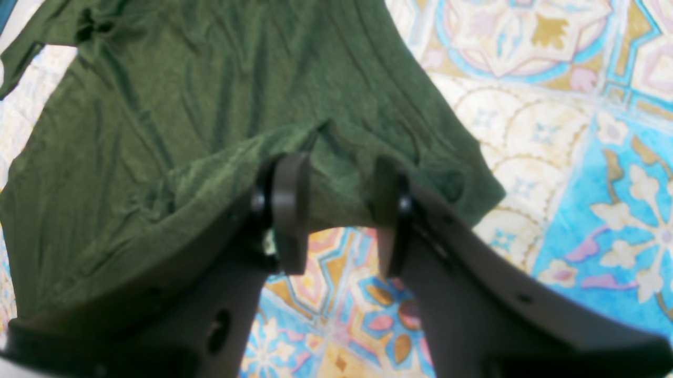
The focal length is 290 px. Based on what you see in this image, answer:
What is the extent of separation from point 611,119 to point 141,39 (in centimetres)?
37.8

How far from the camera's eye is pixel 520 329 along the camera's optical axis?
50 millimetres

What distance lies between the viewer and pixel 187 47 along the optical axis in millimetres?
257

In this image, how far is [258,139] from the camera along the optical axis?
20.2cm

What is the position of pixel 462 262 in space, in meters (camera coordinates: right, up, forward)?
(0.028, -0.016, 0.064)

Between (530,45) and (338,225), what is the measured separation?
0.144 metres

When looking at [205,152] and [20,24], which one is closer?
[205,152]

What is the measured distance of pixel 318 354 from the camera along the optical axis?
19.0 centimetres

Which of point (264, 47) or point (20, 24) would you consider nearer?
point (264, 47)

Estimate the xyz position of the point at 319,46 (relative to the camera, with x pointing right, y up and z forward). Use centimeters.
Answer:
(-1.2, 10.0, 20.1)

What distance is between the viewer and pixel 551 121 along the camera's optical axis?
143mm

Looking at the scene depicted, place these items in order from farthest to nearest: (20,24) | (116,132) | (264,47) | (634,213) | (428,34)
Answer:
(20,24) → (116,132) → (264,47) → (428,34) → (634,213)

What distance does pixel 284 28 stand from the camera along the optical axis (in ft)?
0.700

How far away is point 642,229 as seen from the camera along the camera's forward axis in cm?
12.7

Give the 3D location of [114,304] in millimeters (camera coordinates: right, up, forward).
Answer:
(-40, -21, 52)

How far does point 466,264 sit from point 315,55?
0.599 ft

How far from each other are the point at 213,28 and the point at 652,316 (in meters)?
0.335

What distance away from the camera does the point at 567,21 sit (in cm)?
14.2

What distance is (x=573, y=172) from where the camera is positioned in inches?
5.44

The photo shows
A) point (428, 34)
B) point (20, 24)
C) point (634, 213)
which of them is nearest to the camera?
point (634, 213)

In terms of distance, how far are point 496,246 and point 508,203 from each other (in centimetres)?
2.3

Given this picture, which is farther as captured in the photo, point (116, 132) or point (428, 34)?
point (116, 132)
